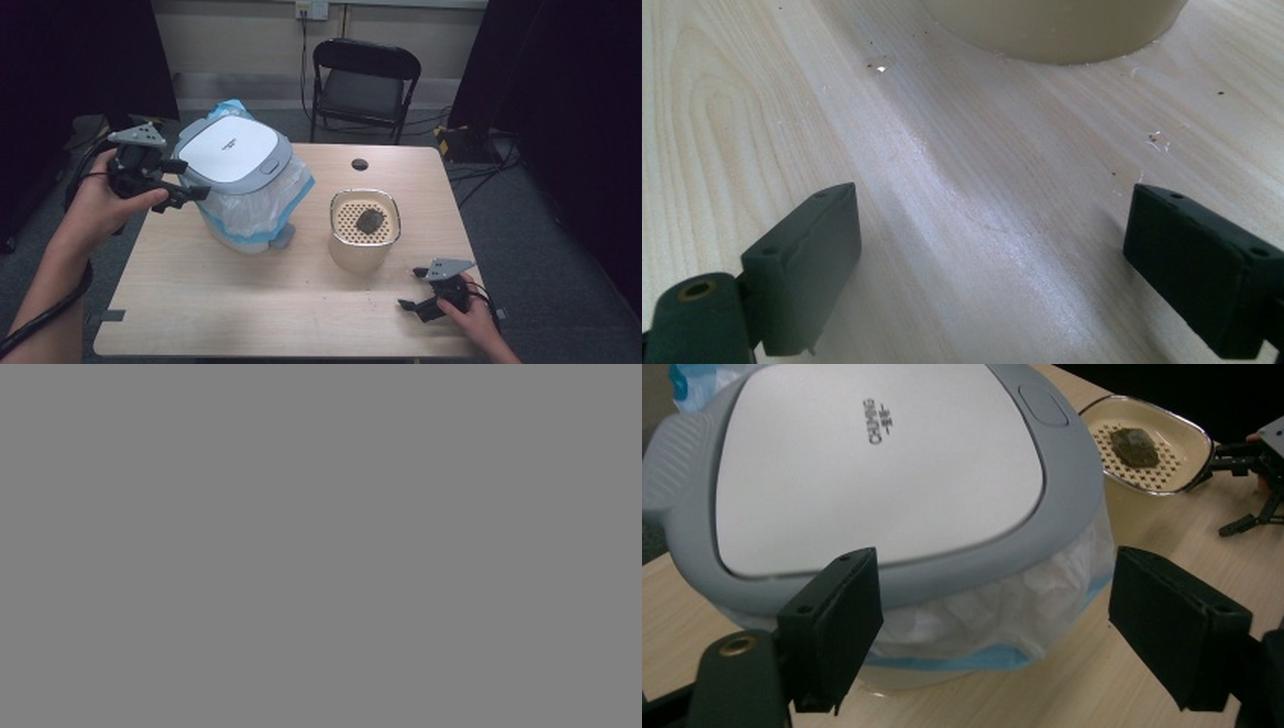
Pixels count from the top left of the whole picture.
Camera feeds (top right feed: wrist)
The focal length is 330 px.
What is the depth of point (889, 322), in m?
0.093
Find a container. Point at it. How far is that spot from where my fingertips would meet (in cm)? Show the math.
Where the fingertips would meet: pixel (987, 207), depth ≈ 11.2 cm
Container: pixel (1051, 25), depth ≈ 12.4 cm
Forward = object depth − fingertip depth = 12.4 − 11.2 = 1.2 cm
Right of the fingertips ≈ 2.5 cm
Down from the fingertips ≈ -6.8 cm
Straight-line distance = √(forward² + right² + down²) = √(1.2² + 2.5² + (-6.8)²) = 7.3 cm
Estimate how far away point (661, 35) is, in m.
0.151
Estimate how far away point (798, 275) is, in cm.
5.8
